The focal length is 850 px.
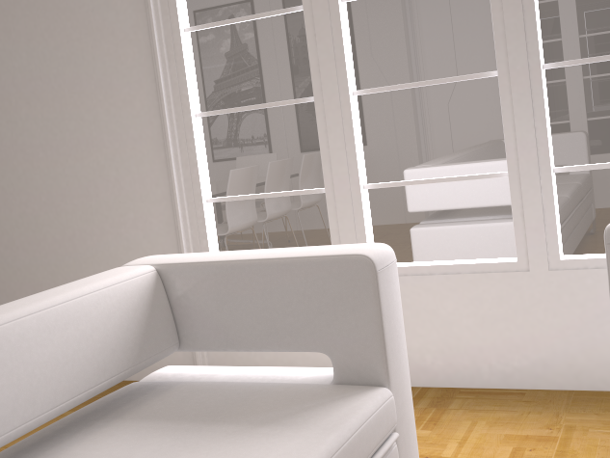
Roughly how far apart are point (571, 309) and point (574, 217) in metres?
0.37

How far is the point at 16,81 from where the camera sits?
4384 millimetres

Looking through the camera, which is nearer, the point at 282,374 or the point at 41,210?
the point at 282,374

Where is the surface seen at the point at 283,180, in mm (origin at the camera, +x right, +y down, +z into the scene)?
(-98, -222, 3922)

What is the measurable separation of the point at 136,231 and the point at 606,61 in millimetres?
2297

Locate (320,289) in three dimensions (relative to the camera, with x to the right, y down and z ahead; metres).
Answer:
(0.04, 0.16, 2.24)

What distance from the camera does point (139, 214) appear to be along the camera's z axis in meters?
4.21

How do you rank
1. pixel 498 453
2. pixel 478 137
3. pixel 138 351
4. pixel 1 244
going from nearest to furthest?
pixel 138 351, pixel 498 453, pixel 478 137, pixel 1 244

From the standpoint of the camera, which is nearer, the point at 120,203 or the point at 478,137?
the point at 478,137

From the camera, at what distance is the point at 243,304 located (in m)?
2.34

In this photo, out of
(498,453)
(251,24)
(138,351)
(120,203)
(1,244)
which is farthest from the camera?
(1,244)

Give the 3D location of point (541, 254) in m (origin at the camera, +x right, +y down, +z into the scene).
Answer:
(0.94, 0.10, 3.47)

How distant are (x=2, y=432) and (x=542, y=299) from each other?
7.68ft

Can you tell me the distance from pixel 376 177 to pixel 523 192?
0.64 metres

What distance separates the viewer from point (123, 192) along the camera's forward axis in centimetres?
422

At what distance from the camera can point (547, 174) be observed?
3.42 metres

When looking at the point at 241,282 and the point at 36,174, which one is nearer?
the point at 241,282

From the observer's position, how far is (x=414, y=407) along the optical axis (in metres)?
3.52

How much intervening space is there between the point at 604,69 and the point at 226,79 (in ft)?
5.40

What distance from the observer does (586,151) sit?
3.39 m

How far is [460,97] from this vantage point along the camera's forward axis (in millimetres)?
3545

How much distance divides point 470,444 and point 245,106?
5.89 ft

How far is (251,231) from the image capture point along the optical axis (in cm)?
403
